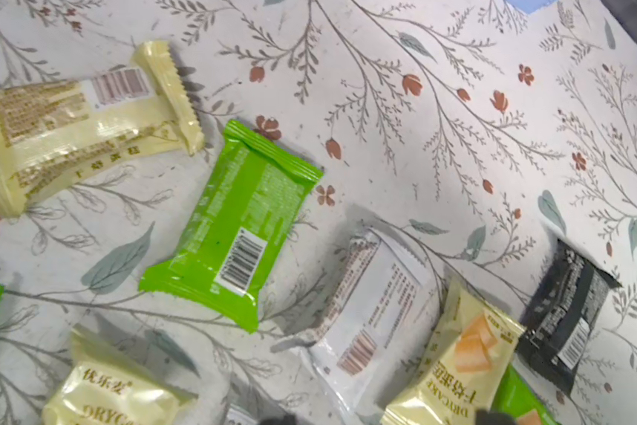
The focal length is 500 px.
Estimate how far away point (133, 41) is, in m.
0.25
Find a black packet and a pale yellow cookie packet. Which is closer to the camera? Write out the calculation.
Black packet: pixel (560, 316), depth ≈ 30.5 cm
Pale yellow cookie packet: pixel (50, 133), depth ≈ 20.3 cm
Comparison: 20.3 < 30.5
Closer: pale yellow cookie packet
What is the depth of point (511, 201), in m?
0.34
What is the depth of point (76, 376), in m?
0.18
